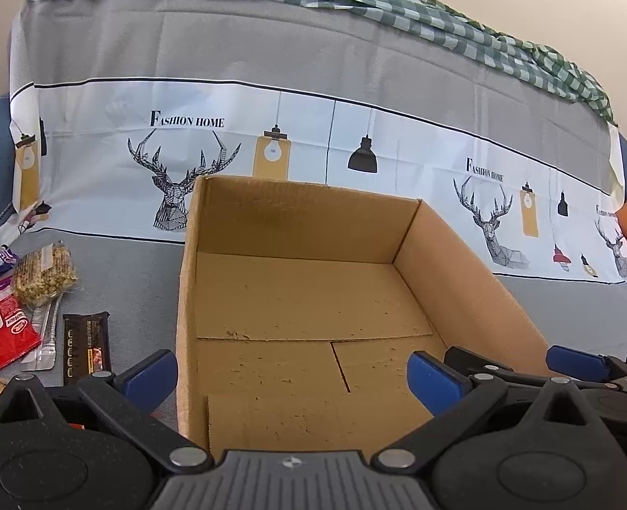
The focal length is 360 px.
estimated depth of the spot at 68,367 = 255 mm.
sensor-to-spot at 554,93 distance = 738 mm.
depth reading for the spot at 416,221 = 454 mm.
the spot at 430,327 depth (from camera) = 404 mm.
